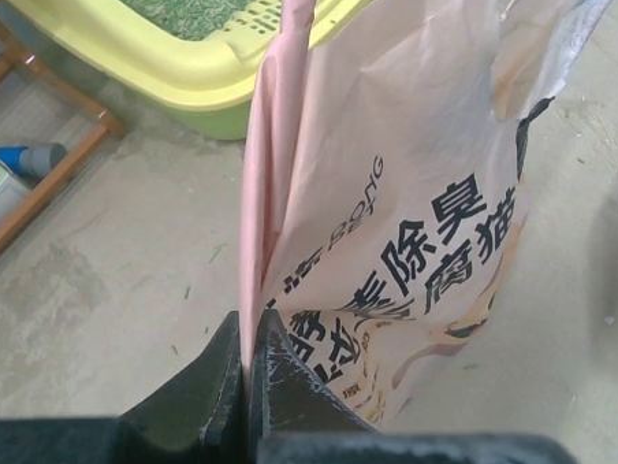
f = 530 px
depth of the point at [417, 186]
Measure in cm. 18.3cm
What is the distance between the camera and the point at [579, 160]? Measure in cm. 40.6cm
depth from camera for the point at [171, 237]
Measure in cm. 43.2cm
